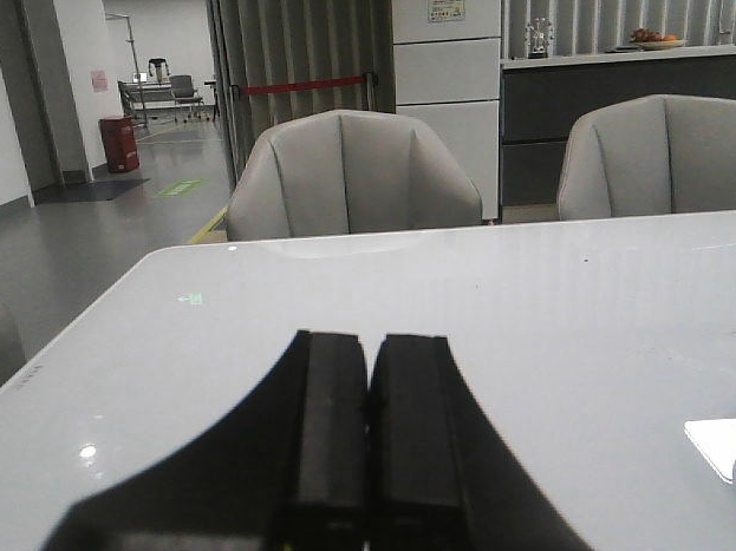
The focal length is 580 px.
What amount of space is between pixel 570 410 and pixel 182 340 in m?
0.385

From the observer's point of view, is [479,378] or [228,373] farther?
[228,373]

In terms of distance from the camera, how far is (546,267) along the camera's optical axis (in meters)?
0.738

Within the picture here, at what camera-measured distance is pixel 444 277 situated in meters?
0.727

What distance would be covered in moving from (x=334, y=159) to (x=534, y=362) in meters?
0.782

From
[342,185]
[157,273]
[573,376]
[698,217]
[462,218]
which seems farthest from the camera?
[342,185]

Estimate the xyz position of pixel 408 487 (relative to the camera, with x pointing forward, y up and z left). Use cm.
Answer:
(7.7, -2.7, -0.5)

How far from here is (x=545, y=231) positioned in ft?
2.869

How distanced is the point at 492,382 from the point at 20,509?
35.3 cm

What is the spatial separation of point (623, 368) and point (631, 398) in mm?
46

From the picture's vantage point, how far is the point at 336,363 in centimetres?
10.8

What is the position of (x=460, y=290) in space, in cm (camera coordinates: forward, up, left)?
(68.4, -1.8, -10.9)

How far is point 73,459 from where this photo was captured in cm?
43.7

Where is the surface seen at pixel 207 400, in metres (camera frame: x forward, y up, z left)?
(0.499, -0.105, 0.136)

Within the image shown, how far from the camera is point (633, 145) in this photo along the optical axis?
108.0cm

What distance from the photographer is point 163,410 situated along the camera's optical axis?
0.490 m

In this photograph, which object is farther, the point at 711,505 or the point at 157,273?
the point at 157,273

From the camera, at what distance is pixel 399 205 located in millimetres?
1183

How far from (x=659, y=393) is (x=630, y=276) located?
0.257 meters

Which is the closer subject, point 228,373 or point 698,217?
point 228,373

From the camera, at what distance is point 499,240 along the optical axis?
85.2 centimetres

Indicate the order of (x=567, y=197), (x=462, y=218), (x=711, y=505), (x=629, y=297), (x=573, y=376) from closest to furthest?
1. (x=711, y=505)
2. (x=573, y=376)
3. (x=629, y=297)
4. (x=567, y=197)
5. (x=462, y=218)
